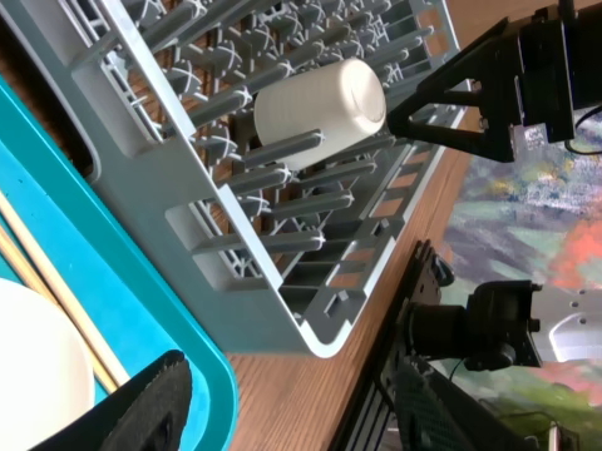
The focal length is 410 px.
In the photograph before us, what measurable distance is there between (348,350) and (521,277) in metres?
0.787

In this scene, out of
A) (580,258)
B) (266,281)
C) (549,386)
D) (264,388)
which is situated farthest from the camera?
(549,386)

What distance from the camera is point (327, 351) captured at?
0.259m

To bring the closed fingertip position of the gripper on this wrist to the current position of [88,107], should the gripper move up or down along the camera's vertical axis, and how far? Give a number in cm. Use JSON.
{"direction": "up", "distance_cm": 9.6}

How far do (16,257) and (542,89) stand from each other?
0.974 ft

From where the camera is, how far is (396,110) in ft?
0.871

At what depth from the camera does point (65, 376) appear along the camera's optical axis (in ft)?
0.618

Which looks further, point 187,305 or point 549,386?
point 549,386

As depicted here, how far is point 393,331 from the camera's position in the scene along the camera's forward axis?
48.7 cm

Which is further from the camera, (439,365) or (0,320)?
(439,365)

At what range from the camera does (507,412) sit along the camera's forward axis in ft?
4.412

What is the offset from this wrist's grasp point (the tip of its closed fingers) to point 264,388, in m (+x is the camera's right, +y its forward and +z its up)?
(-0.030, 0.253, -0.106)

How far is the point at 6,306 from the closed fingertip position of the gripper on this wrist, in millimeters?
147

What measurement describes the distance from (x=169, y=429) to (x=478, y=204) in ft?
3.504

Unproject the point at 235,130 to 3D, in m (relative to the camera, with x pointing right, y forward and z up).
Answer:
(-0.056, 0.345, 0.080)

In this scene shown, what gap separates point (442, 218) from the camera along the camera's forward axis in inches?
27.74

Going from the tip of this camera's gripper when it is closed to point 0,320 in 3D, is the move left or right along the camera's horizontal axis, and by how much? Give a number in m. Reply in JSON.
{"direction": "left", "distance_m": 0.127}

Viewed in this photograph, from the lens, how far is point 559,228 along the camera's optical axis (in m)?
0.962

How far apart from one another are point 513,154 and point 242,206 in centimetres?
19.3

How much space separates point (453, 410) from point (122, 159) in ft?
0.686

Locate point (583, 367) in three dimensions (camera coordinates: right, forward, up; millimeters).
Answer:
(807, 1164, -406)

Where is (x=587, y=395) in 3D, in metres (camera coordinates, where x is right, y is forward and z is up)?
(0.835, 1.188, -0.495)

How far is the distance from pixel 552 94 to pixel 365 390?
13.65 inches

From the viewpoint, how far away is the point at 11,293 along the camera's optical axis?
0.173 metres

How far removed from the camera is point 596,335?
37.6 centimetres

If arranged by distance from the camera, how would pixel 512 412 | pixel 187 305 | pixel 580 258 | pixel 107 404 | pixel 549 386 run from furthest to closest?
pixel 512 412, pixel 549 386, pixel 580 258, pixel 187 305, pixel 107 404
